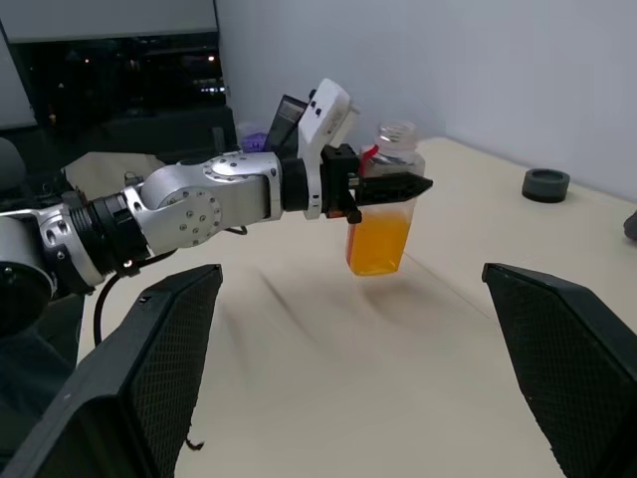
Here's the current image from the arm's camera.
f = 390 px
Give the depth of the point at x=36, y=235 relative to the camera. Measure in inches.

11.0 in

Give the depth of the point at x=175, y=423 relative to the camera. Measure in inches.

2.8 in

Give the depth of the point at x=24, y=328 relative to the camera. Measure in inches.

10.7 in

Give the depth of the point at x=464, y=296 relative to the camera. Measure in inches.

16.4 in

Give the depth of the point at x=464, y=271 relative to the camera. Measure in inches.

17.9 in

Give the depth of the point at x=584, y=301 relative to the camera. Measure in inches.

2.9 in

